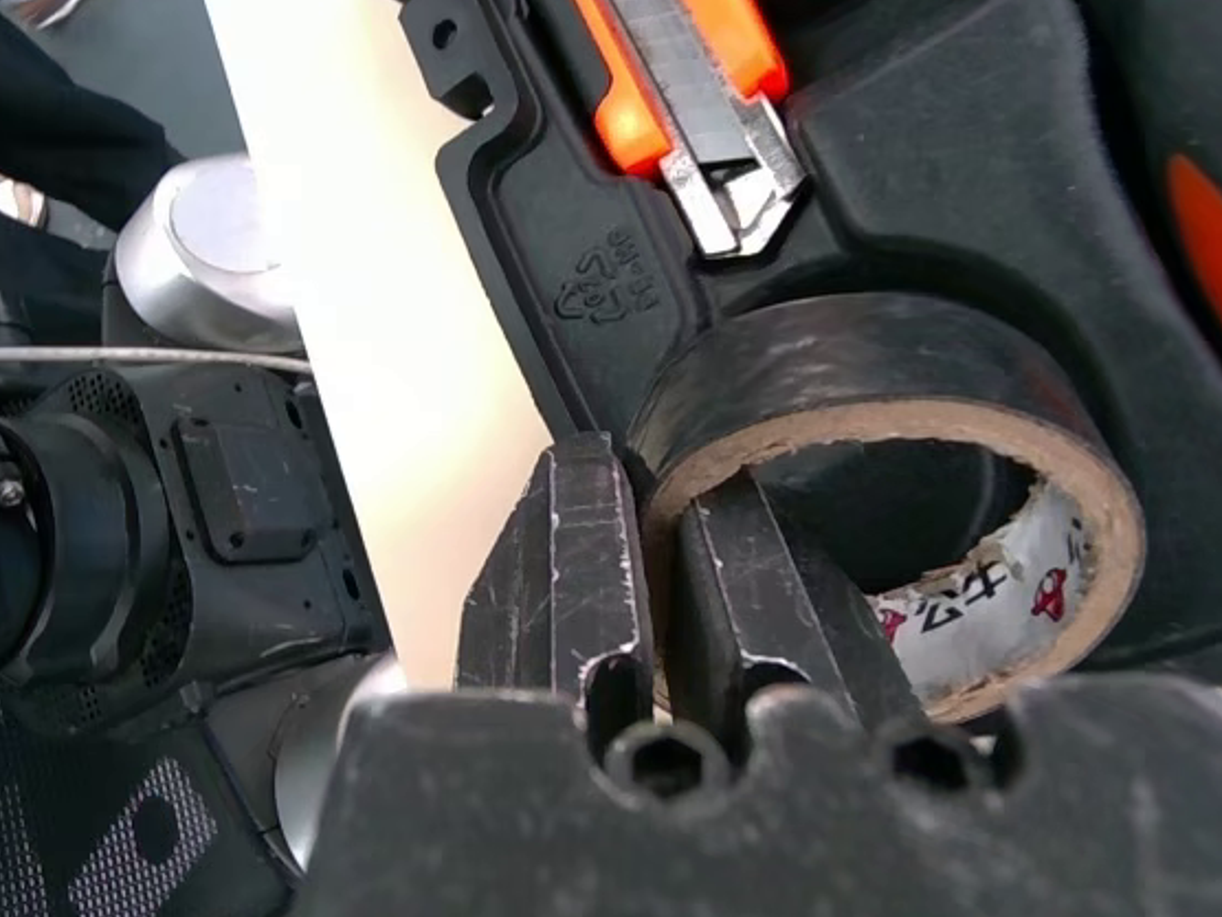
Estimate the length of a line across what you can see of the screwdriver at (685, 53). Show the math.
True size ≈ 2.7 cm
Edge pixels: (587, 106), (759, 14)
Apparent size = √((759 - 587)² + (106 - 14)²) = 195 px
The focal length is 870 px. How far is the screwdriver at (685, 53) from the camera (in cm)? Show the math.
Distance = focal length × true size / apparent size = 870 × 2.7 / 195 = 12.0 cm
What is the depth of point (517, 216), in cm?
13.0
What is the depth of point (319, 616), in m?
0.279
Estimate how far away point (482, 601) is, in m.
0.071
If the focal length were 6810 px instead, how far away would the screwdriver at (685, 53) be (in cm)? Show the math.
Distance = focal length × true size / apparent size = 6810 × 2.7 / 195 = 94.3 cm
